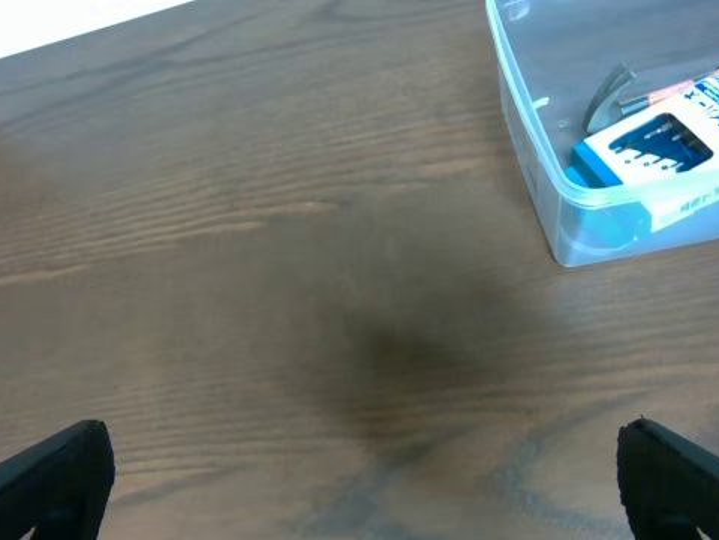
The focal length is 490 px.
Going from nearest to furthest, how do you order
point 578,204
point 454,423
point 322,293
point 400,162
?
point 578,204
point 454,423
point 322,293
point 400,162

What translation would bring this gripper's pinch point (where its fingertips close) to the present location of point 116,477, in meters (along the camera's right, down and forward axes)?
(-0.044, 0.001, -0.012)

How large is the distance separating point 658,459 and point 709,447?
0.236 meters

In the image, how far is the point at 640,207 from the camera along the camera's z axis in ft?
0.777

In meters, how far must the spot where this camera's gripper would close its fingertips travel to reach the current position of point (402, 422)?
0.212

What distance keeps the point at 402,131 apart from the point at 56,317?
0.321m

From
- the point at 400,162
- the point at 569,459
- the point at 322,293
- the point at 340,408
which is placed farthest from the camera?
the point at 400,162

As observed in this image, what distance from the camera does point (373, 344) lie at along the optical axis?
32.5 centimetres

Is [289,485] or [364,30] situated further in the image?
[364,30]

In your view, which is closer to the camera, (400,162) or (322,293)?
(322,293)

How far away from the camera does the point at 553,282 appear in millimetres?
315

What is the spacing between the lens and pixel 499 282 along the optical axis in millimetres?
324

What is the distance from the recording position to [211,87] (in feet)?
1.619

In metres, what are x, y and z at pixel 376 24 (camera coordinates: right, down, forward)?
(0.017, -0.242, 0.479)

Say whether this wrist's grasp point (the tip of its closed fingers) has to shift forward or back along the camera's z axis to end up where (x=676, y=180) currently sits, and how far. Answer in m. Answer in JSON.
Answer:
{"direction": "forward", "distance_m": 0.126}

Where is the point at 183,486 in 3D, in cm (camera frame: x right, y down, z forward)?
(-11.2, 13.8, 31.2)

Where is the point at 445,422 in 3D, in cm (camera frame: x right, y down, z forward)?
(5.2, 9.2, 29.1)

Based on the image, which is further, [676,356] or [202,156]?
[202,156]

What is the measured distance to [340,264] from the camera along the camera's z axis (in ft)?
1.183

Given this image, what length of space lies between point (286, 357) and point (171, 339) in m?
0.095

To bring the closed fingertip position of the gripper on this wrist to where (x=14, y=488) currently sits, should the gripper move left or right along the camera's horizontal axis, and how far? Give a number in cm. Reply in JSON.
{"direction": "left", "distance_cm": 5.0}

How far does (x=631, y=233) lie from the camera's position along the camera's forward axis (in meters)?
0.267

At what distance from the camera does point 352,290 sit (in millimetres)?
348

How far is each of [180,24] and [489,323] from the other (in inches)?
19.42

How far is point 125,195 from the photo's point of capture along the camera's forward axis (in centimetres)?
45.1

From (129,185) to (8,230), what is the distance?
0.125m

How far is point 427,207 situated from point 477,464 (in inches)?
7.19
